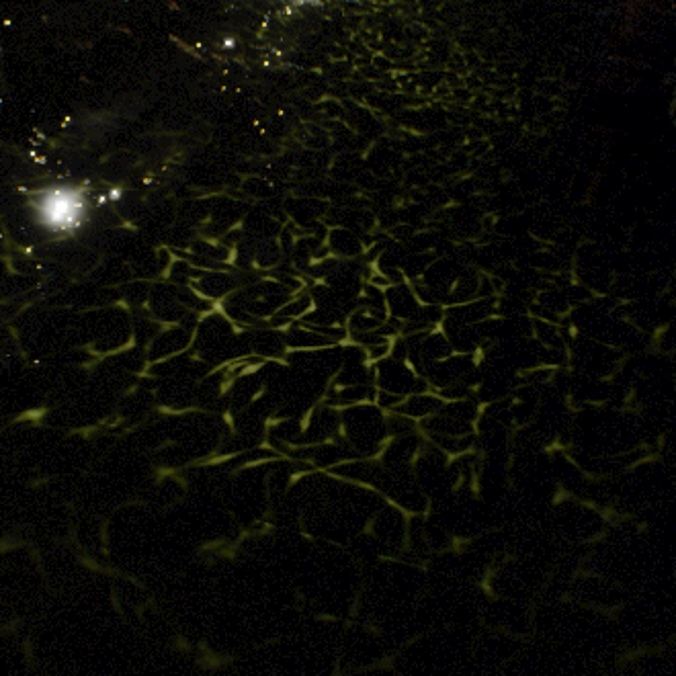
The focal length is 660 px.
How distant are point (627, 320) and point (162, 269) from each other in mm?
5873

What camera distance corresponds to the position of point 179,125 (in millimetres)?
10837

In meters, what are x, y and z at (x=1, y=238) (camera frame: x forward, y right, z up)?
(7.81, -3.92, 1.15)

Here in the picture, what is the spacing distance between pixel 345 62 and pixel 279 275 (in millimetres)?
8147

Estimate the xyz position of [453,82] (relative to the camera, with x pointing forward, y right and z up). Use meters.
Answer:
(15.10, 2.66, 5.83)

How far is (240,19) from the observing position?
47.2ft

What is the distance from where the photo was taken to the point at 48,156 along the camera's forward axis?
29.7ft

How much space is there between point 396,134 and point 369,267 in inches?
181

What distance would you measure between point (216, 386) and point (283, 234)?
2944 millimetres

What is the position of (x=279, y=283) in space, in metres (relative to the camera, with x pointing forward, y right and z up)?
(8.66, -0.76, 0.71)

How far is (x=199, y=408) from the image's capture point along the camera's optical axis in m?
6.89

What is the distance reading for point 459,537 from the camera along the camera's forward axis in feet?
19.4

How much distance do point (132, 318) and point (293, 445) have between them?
8.25 feet

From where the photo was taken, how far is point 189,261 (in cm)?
863

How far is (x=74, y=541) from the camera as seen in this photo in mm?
5514

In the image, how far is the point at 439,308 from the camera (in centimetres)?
867

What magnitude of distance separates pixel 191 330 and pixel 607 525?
493 centimetres

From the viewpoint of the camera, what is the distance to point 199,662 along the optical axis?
5.00 m
